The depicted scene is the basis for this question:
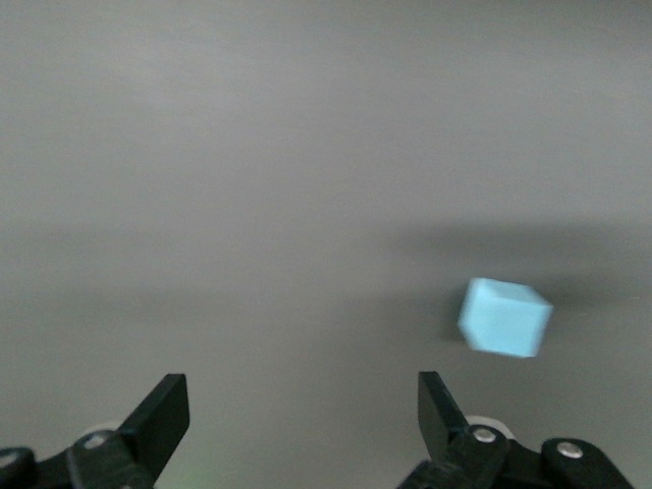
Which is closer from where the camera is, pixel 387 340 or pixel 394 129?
pixel 394 129

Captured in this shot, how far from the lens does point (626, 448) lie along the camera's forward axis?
1.673ft

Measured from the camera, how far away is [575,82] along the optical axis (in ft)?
1.314

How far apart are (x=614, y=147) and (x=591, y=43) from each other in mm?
108

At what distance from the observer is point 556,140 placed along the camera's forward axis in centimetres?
41.6

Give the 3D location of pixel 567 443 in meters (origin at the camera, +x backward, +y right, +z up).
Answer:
(-0.099, 0.060, -0.049)

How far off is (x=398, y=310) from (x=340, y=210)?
139 millimetres

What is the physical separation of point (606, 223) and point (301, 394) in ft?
1.358

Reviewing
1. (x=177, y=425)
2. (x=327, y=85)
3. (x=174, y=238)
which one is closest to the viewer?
(x=177, y=425)

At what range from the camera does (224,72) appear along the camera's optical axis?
41.3 cm

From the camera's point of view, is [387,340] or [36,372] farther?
[36,372]

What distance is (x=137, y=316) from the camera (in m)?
0.489

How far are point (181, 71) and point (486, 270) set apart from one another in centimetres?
40.1

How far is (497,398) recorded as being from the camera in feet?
1.632

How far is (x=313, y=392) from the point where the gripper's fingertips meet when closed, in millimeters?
364

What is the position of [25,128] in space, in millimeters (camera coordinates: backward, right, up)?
(-436, -338, 134)

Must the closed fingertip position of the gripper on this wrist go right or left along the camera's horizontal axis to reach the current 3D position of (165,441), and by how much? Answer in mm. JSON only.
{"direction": "left", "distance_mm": 45}

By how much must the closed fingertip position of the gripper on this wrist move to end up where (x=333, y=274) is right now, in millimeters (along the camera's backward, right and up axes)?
(-301, 16, 32)

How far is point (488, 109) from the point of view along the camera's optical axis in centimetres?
41.1

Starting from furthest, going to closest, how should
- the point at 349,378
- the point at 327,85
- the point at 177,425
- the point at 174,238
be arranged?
the point at 349,378 > the point at 174,238 > the point at 327,85 > the point at 177,425

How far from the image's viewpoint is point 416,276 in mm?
461

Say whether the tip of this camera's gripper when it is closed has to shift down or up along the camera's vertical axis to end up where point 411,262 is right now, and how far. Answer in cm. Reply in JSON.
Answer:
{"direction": "up", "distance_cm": 4.7}

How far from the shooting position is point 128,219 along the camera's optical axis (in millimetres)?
458

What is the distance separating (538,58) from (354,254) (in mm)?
277

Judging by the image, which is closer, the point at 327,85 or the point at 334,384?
the point at 327,85

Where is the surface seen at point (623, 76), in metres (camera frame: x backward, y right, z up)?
(-0.398, 0.299, 0.175)

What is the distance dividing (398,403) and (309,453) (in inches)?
5.60
